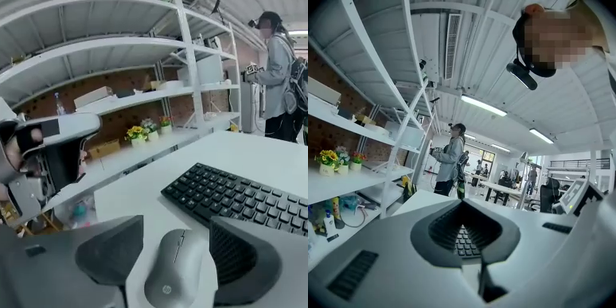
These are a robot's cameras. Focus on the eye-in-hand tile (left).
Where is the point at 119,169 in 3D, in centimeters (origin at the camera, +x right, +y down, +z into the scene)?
(-24.5, 10.6, 85.9)

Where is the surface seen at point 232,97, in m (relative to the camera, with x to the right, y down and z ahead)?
(1.644, -1.243, 2.088)

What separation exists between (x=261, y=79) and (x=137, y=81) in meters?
1.282

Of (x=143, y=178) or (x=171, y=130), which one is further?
(x=171, y=130)

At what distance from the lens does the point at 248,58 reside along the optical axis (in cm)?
227.1

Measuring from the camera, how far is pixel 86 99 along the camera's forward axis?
0.717m

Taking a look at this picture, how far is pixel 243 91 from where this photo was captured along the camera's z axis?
6.240ft

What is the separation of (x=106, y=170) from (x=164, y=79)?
1338 mm

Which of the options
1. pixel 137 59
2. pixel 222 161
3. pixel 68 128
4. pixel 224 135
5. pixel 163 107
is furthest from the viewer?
pixel 163 107

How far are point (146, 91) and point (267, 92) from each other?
1198 millimetres

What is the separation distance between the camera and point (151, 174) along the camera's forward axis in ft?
1.124

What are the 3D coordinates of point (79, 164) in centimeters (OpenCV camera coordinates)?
(-12.4, 1.7, 19.1)

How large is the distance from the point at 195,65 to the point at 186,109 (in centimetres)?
90.7

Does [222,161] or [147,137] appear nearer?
[222,161]

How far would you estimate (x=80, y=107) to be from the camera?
0.739 m

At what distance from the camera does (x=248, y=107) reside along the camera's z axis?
194.7 centimetres

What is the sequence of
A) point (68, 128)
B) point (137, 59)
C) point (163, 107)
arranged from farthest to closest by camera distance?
1. point (163, 107)
2. point (137, 59)
3. point (68, 128)

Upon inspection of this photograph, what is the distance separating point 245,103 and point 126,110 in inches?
93.12

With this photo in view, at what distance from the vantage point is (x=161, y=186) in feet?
0.933

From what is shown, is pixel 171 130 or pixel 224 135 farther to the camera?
pixel 171 130

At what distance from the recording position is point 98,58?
0.789 meters

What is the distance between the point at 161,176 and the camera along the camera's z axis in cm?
32.1

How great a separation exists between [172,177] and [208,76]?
1.101m
